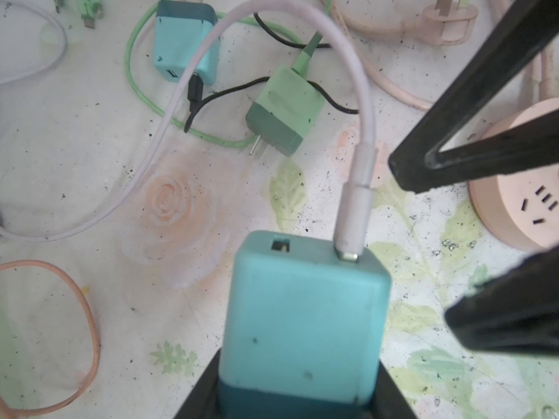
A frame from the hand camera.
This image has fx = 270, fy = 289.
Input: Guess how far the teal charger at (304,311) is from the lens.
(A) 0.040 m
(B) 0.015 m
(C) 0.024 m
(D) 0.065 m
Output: (D) 0.065 m
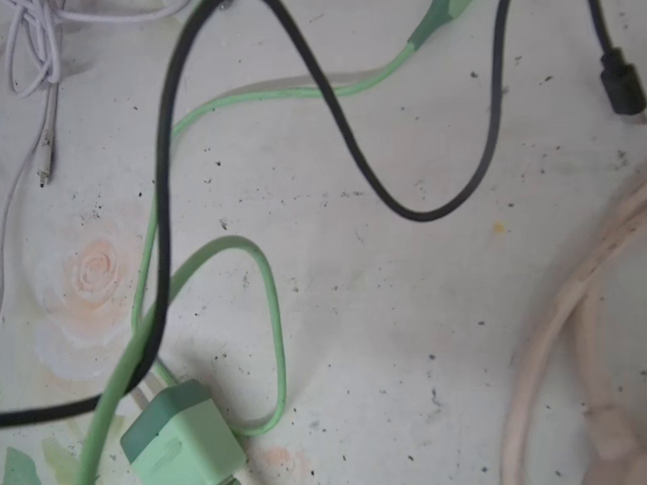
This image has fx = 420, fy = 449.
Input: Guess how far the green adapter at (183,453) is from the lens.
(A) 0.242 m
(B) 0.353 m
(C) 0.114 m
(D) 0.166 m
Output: (D) 0.166 m
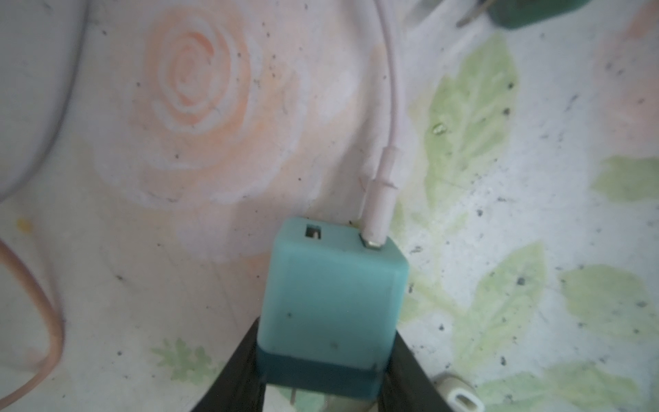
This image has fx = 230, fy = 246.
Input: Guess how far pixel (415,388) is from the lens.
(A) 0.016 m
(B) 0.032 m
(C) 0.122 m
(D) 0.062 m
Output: (D) 0.062 m
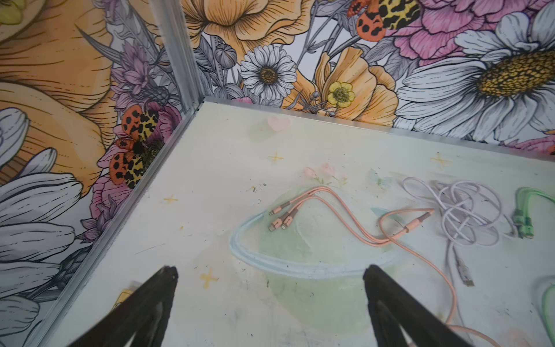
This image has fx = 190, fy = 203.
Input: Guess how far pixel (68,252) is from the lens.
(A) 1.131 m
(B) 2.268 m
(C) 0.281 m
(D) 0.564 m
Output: (C) 0.281 m
